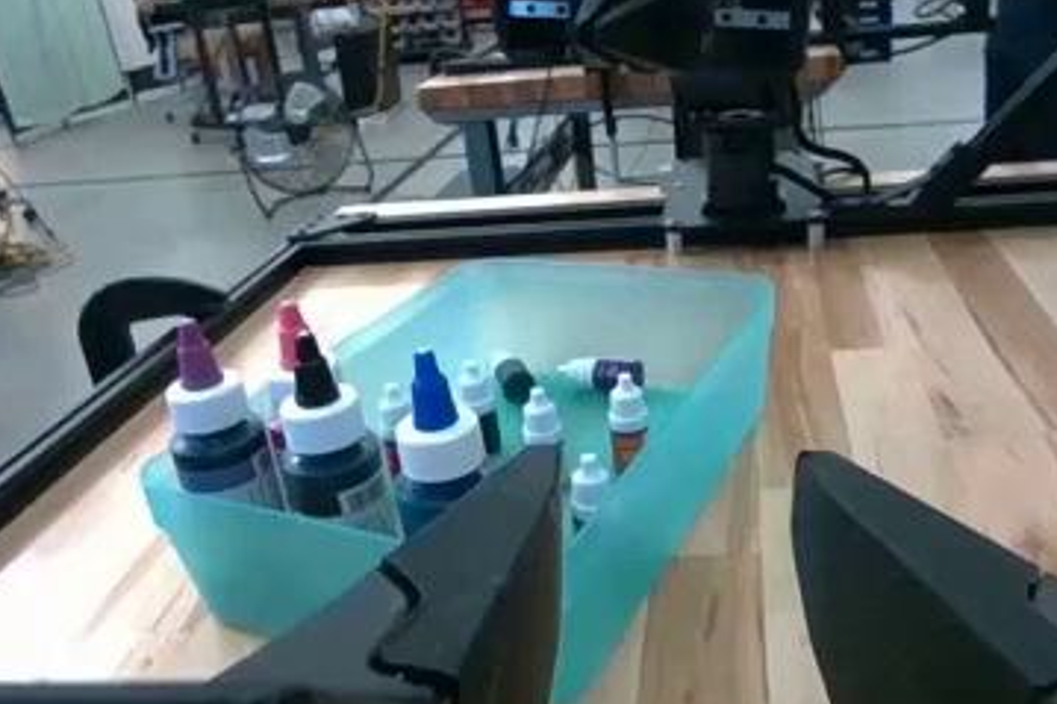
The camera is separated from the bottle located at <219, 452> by 350 mm.
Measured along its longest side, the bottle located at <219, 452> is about 68 mm.
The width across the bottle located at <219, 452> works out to 27 mm.
